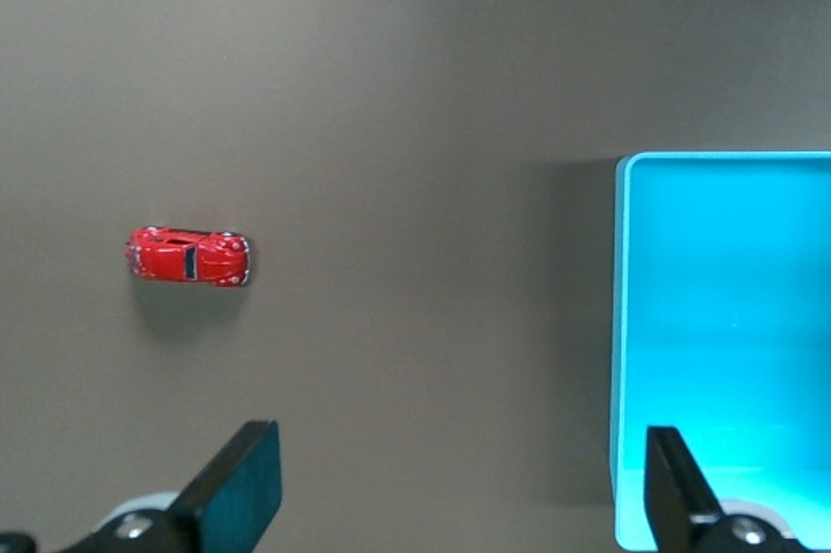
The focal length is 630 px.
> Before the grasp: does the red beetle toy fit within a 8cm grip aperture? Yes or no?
yes
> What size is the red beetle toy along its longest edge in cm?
11.0cm
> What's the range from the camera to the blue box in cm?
57.0cm
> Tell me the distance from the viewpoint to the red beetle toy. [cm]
53.5cm
